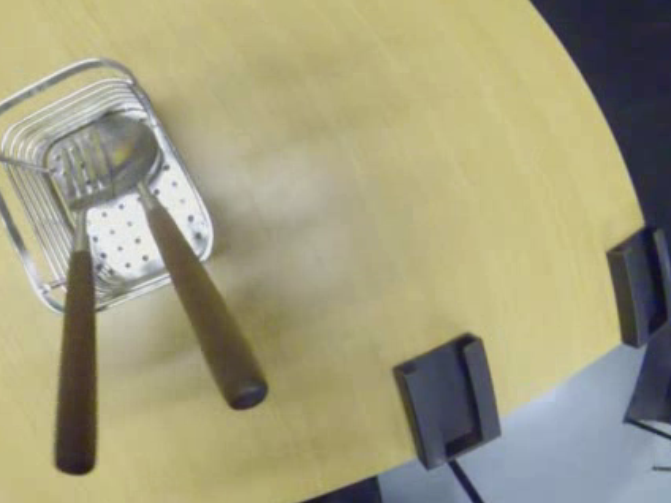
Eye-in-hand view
Input: Work out how far the wooden counter at pixel (360, 114) is from the point at (447, 277). Measure in inches. Number only.
Output: 4.7
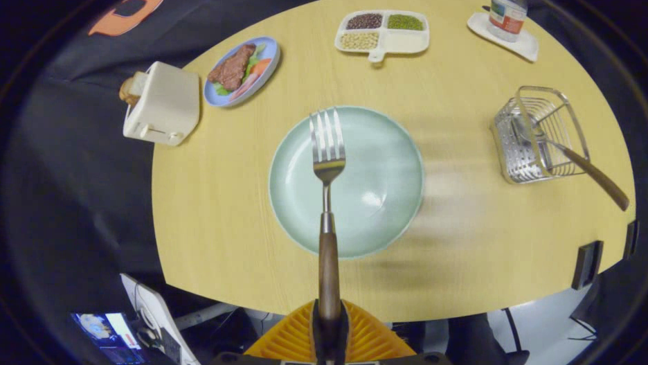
Input: Work out how far the table at pixel (442, 255) is from the toaster at pixel (165, 104). Measure in inches. Number only.
Output: 21.5
